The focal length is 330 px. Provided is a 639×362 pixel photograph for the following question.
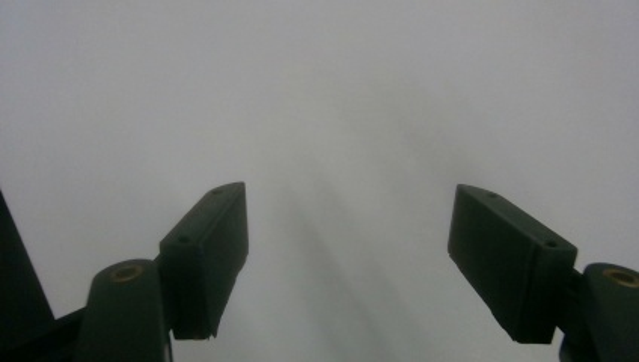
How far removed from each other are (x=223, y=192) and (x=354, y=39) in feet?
0.528

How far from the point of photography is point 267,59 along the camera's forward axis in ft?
0.661

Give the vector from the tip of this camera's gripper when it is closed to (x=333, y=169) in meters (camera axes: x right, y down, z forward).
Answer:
(0.000, -0.013, 0.075)

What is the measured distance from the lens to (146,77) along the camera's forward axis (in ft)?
0.618

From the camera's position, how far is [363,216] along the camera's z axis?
0.182 m

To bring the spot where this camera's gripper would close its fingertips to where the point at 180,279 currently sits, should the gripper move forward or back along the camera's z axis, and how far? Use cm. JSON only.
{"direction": "back", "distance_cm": 4.4}

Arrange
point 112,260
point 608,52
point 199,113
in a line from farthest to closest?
1. point 608,52
2. point 199,113
3. point 112,260

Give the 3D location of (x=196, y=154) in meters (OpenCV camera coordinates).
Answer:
(-0.067, -0.014, 0.180)

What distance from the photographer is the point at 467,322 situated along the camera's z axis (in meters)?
0.174

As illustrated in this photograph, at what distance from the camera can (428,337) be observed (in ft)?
0.557

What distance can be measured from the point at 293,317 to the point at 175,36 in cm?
17.6

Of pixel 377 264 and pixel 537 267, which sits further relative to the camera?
pixel 377 264

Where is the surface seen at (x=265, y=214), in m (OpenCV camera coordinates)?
(-0.028, 0.018, 0.176)

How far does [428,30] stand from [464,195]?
171 millimetres

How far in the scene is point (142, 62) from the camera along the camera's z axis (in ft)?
0.625

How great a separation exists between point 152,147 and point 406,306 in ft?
0.528

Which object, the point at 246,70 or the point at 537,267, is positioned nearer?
the point at 537,267

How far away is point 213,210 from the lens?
0.084m

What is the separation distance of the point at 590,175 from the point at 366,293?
0.167 m

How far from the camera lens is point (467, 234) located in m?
0.092

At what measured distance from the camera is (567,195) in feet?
0.669

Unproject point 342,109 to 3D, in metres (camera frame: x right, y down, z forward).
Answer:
(0.015, -0.043, 0.199)

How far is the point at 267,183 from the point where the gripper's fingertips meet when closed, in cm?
7.7

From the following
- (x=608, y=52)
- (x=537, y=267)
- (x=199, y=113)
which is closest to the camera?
(x=537, y=267)

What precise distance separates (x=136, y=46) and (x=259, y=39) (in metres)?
0.073

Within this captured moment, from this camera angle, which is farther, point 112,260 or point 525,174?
point 525,174

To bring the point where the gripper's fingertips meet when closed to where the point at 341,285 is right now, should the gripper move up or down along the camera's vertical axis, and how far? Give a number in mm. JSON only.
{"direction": "down", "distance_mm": 48}
